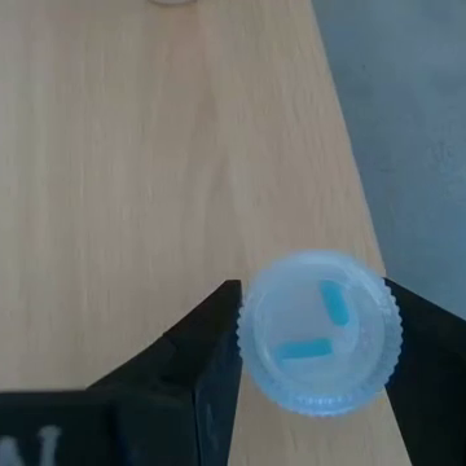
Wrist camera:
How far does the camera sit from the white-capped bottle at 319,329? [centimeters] 8.0
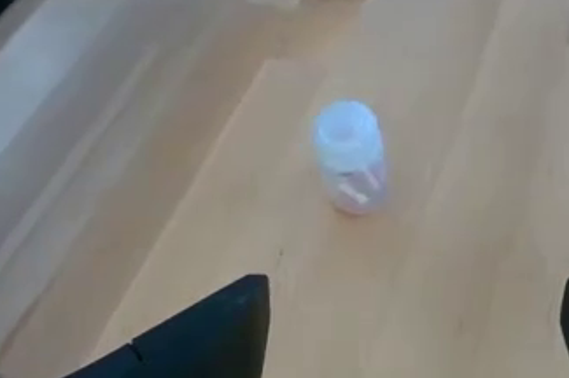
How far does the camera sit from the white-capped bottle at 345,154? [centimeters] 27.2
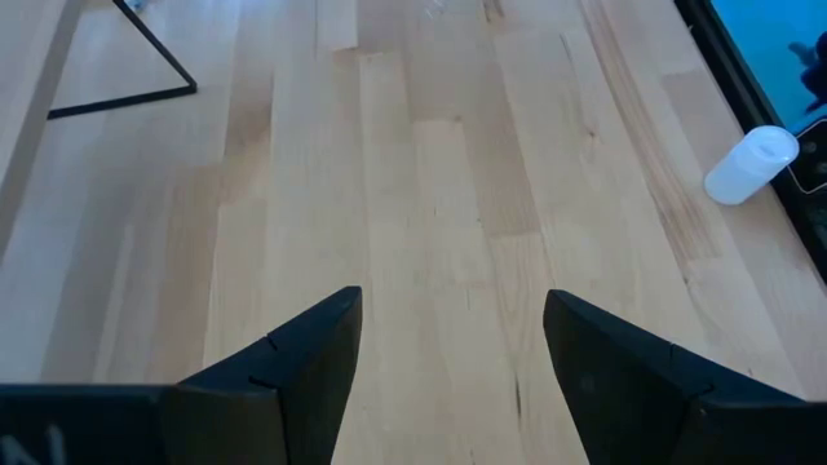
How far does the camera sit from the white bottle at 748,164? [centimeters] 29.0
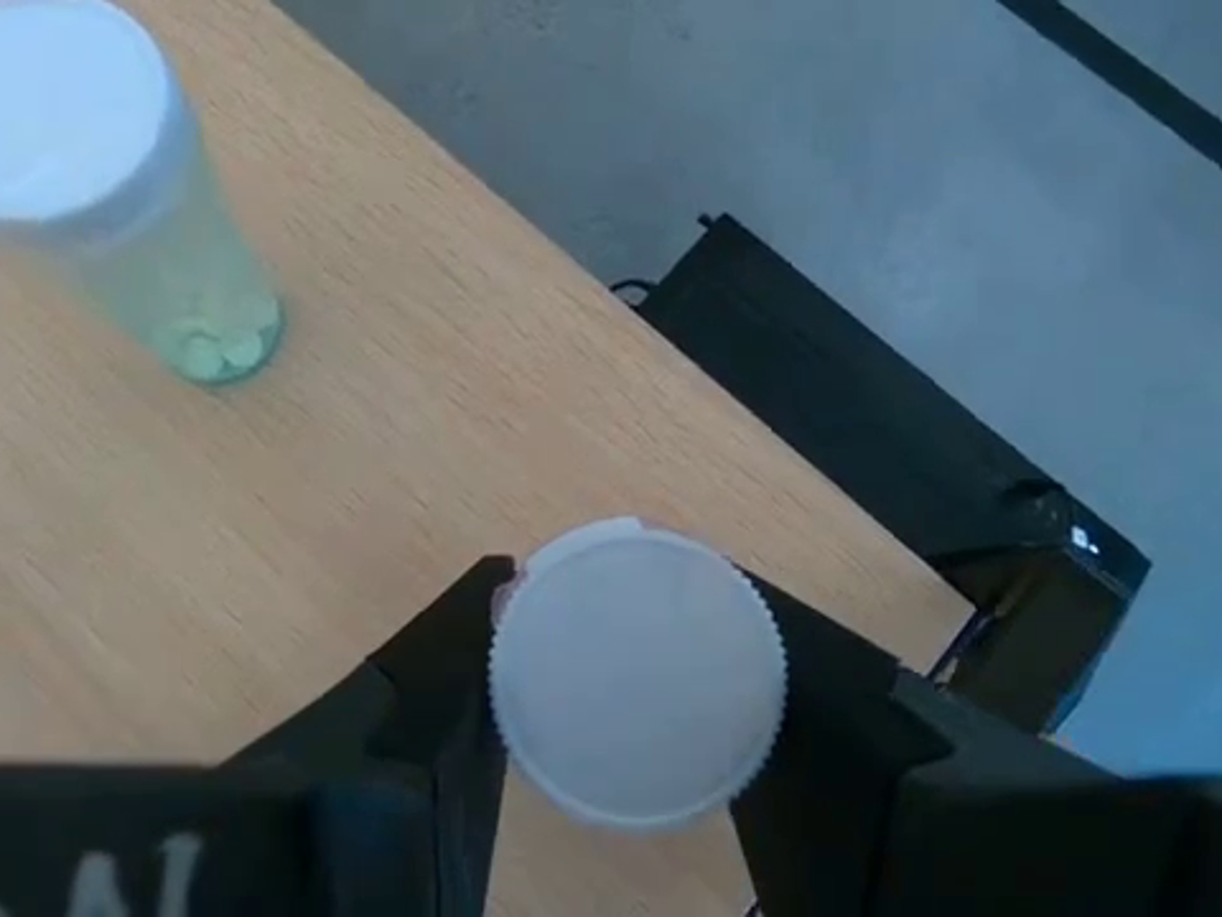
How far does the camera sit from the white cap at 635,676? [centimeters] 7.4
